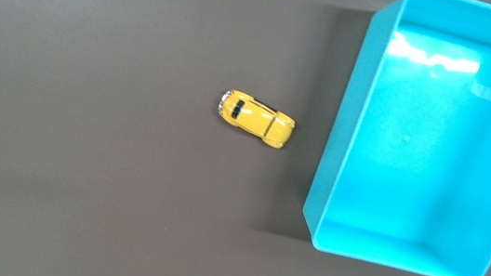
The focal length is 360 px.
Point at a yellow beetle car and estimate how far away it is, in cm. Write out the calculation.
Pixel: (257, 118)
Edge pixels: (220, 100), (289, 136)
Apparent size = √((289 − 220)² + (136 − 100)²) = 78 px
Actual size ≈ 11.0 cm
Depth = focal length × actual size ÷ apparent size = 360 × 11.0 ÷ 78 = 50.8 cm
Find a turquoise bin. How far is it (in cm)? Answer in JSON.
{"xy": [335, 153], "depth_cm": 46.7}
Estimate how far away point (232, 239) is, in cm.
57.8
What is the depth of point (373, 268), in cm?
59.1
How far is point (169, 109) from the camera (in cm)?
51.9
